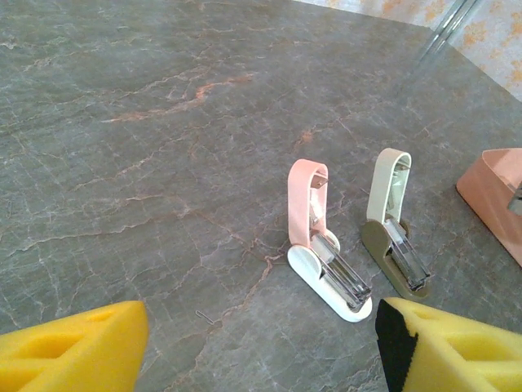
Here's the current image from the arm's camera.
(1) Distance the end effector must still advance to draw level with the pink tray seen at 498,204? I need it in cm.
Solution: 21.1 cm ahead.
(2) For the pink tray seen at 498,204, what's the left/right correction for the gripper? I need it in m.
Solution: For the pink tray seen at 498,204: 0.231 m to the right.
